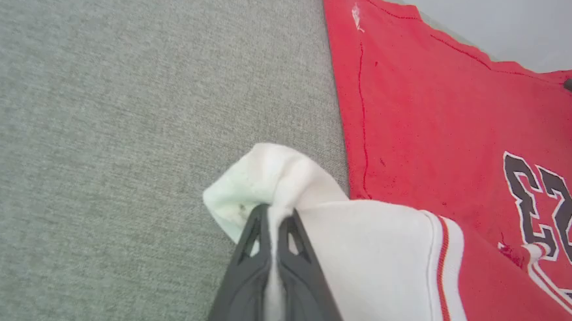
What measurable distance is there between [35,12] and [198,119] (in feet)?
0.280

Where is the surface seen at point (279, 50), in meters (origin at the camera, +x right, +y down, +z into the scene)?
(-0.004, -0.065, 0.192)

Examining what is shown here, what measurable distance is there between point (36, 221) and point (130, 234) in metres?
0.030

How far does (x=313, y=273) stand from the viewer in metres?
0.074

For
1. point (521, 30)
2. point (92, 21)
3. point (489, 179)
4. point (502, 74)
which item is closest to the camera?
point (92, 21)

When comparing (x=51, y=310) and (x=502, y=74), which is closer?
(x=51, y=310)

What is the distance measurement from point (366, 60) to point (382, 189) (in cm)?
9.4

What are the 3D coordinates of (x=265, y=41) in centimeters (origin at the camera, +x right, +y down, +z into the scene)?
(-1.3, -7.0, 19.1)

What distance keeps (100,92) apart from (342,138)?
0.390ft

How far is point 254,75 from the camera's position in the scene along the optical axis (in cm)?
17.4

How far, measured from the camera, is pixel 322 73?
0.198 metres

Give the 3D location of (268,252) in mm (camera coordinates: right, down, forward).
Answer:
(-5, 23, 80)

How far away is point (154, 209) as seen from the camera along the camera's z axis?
4.90 inches

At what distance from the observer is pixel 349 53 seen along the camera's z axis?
0.206 m

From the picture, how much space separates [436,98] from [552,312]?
5.89 inches

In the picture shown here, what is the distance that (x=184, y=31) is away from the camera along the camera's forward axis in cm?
16.8

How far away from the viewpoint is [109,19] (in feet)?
0.500

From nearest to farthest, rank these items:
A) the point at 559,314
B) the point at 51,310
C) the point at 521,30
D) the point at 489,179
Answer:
the point at 51,310 → the point at 559,314 → the point at 489,179 → the point at 521,30

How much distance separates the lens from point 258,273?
74 millimetres

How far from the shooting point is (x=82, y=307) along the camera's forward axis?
10.4cm

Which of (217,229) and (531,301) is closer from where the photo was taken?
(217,229)

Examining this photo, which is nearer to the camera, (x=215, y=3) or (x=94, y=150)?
(x=94, y=150)
